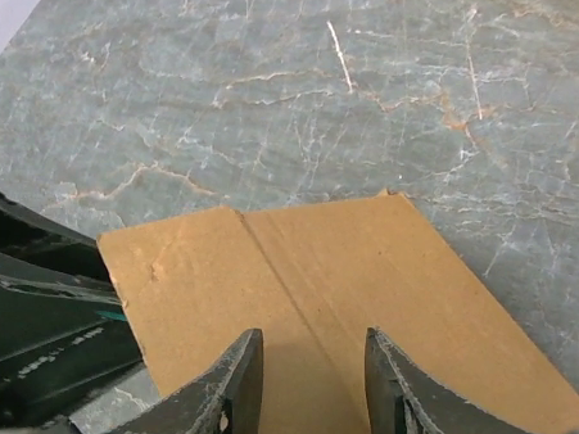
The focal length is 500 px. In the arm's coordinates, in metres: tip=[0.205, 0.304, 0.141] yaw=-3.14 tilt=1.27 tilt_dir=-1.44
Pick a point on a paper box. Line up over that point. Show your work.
Paper box: at (322, 275)
Spot straight below the gripper: (329, 353)
Error right in the image ≈ -0.007 m
Error up in the image ≈ 0.032 m
Image right, in the arm's axes = (cos(yaw), sin(yaw)) = (cos(-3.14), sin(-3.14)) = (-1.000, -0.002)
Image up, in the arm's axes = (-sin(yaw), cos(yaw)) = (0.002, -1.000)
Move = error right × image right + error up × image up = -0.007 × (-1.000, -0.002) + 0.032 × (0.002, -1.000) = (0.007, -0.032) m
New position = tip + move = (0.205, 0.304) + (0.007, -0.032) = (0.212, 0.272) m
Distance to move = √(0.007² + (-0.032)²) = 0.033 m
Lined up before moving (within 0.02 m)? 0.033 ≥ 0.02, so no
